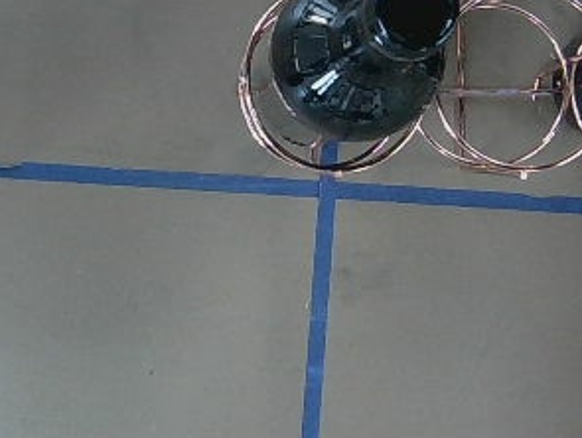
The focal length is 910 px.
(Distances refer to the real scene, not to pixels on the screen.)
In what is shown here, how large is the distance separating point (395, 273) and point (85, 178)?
0.608 feet

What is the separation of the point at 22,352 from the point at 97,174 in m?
0.11

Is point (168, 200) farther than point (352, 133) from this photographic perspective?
Yes

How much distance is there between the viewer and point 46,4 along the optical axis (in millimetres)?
506

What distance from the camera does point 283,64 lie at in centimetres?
35.9

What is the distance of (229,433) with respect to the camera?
531mm

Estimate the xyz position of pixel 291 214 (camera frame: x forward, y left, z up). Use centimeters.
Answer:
(52.5, 0.0, 0.3)

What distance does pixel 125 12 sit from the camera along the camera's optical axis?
510mm

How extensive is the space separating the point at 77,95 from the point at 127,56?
0.117ft

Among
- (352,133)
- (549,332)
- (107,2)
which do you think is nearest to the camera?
(352,133)

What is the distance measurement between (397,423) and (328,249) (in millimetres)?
107

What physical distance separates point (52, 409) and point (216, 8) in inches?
9.62

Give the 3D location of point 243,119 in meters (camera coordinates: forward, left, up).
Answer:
(0.519, 0.027, 0.057)

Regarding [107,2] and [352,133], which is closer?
[352,133]

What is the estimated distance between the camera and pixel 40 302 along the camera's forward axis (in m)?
0.52

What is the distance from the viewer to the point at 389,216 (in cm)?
53.0

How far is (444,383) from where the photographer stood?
21.23 inches

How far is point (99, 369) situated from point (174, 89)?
164mm

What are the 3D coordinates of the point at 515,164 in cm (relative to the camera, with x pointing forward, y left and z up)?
(53.1, -13.0, 3.2)

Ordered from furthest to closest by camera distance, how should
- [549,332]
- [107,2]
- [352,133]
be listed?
[549,332] > [107,2] > [352,133]

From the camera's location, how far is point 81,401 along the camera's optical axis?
52.3 cm

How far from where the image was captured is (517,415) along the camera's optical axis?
0.54 m
